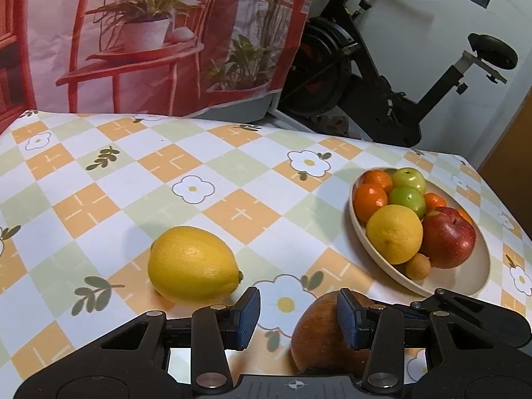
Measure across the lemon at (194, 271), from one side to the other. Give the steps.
Actual span ≈ 5.0 cm
Edge pixels: (191, 303), (199, 228)
Apparent span = √((199 - 191)² + (303 - 228)²) = 75 px
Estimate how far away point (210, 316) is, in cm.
9.4
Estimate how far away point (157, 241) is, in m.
0.179
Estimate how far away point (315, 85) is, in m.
1.251
